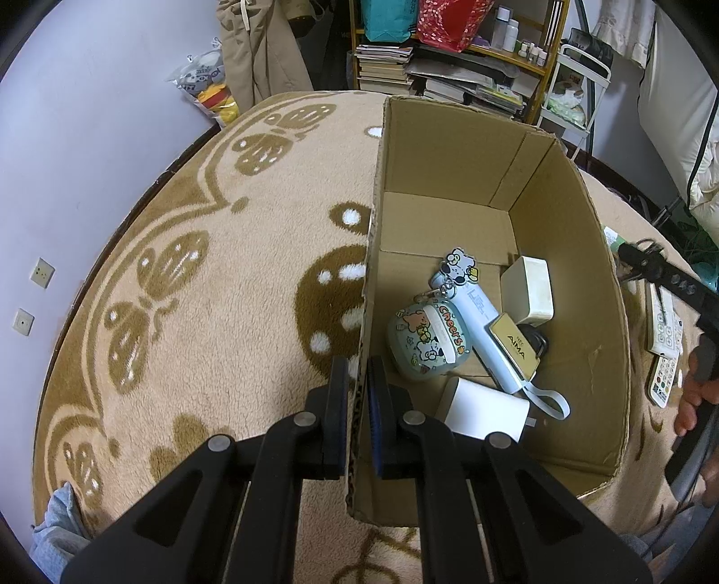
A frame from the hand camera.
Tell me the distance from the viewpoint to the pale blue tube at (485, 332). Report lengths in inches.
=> 6.9
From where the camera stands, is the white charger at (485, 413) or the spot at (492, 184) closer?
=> white charger at (485, 413)
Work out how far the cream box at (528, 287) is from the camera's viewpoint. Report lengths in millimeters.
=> 174
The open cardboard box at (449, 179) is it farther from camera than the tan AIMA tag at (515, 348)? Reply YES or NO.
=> YES
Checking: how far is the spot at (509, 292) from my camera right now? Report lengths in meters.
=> 0.201
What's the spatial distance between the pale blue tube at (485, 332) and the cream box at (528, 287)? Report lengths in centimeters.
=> 4.8
